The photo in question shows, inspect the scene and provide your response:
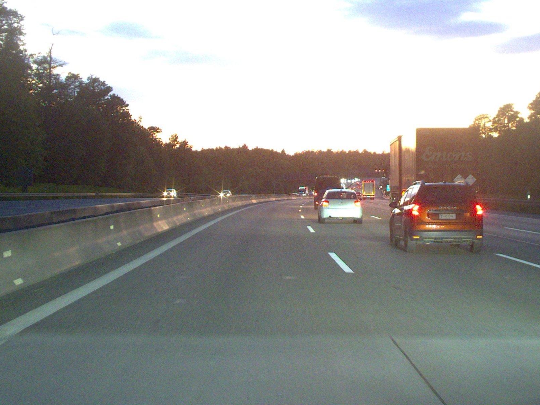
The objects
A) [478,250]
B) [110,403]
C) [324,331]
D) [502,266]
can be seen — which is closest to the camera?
[110,403]

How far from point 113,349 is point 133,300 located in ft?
15.1

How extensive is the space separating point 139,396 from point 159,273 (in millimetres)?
11841

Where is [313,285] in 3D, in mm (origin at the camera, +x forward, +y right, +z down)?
(18465, 687, 1307)

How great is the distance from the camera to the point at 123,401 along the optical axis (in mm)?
8376

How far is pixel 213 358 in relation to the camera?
10.5 meters

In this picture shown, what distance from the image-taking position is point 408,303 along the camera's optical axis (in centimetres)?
1554

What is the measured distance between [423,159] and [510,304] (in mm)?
34193

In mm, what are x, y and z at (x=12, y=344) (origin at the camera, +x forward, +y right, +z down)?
(11165, -2479, 1360)

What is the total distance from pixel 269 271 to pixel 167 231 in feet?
48.5

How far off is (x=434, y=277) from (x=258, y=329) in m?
8.16

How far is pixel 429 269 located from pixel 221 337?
11109mm

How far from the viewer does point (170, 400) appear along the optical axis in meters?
8.43

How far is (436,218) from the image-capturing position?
24.6 meters

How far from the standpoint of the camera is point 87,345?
11.2 m

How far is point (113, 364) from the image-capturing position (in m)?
10.0

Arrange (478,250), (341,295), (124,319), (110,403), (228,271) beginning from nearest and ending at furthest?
(110,403) → (124,319) → (341,295) → (228,271) → (478,250)

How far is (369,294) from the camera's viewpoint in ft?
55.4

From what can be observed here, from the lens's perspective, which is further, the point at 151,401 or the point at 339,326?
the point at 339,326

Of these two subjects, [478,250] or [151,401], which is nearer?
[151,401]

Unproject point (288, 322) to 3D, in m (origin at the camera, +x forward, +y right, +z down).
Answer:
(13.21, 0.21, 1.36)

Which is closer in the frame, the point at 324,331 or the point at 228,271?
the point at 324,331

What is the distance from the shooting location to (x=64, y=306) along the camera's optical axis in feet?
48.1
